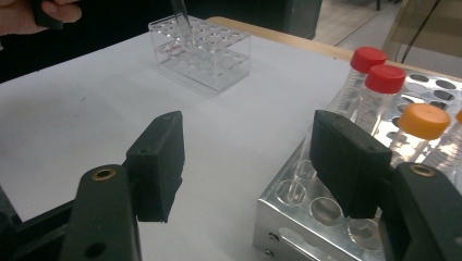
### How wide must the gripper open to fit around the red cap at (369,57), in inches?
That'd be about 0.7in.

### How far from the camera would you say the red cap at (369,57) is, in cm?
The depth is 15.9cm.

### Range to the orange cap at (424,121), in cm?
Approximately 12.3cm.

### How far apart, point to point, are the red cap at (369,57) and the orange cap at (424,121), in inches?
Roughly 2.3in.

